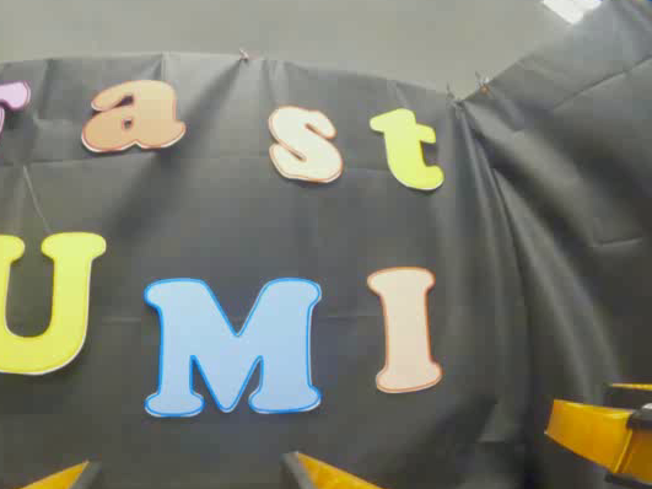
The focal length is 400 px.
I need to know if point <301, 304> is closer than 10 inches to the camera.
no
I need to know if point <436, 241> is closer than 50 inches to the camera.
yes
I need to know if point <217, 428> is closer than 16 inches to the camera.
no
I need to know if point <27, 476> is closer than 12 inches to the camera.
no
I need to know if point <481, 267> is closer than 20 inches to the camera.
no
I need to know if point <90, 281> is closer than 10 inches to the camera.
no
